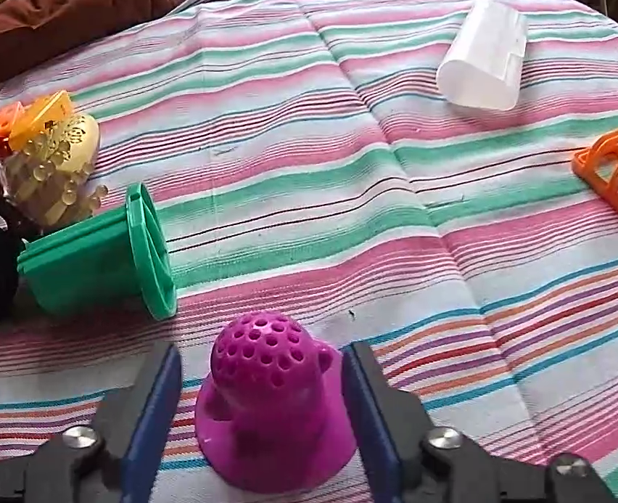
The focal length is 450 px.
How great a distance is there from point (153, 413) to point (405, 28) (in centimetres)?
35.8

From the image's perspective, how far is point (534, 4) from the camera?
0.380 m

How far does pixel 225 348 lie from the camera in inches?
4.50

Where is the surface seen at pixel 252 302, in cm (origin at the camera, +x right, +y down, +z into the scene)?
(-2.2, 2.0, 17.1)

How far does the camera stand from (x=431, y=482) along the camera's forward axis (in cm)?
7.2

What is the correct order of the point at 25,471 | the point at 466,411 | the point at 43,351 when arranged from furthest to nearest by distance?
the point at 43,351
the point at 466,411
the point at 25,471

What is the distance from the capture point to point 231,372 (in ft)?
0.366

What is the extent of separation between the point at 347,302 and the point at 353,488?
0.070 m

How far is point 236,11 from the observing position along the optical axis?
399mm

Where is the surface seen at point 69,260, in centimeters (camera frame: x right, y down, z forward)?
(-9.1, 0.4, 15.2)

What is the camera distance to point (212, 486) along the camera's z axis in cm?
12.3

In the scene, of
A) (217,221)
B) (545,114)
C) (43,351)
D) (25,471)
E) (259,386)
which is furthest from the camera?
(545,114)

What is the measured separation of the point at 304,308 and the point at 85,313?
94mm

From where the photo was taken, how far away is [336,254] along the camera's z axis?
18.3cm

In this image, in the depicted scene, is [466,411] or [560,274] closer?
[466,411]

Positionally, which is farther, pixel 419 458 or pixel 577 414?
pixel 577 414

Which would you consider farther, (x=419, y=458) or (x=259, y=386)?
(x=259, y=386)

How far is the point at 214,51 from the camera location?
1.101 ft

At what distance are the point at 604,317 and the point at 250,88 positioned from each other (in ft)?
0.837

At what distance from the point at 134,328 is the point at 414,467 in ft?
0.422

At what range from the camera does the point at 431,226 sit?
0.618ft

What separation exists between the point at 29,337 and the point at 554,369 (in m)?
0.212

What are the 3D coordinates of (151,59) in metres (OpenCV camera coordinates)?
(-0.138, -0.172, 0.351)
